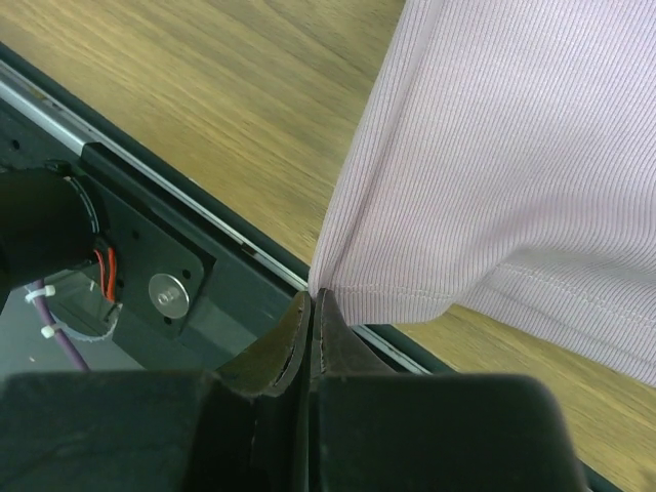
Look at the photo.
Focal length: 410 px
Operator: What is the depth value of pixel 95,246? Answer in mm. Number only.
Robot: 248
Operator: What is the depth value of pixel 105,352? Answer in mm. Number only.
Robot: 298
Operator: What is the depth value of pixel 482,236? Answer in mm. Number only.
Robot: 141
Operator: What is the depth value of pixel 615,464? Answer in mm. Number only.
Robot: 188
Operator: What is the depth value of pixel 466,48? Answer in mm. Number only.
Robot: 127
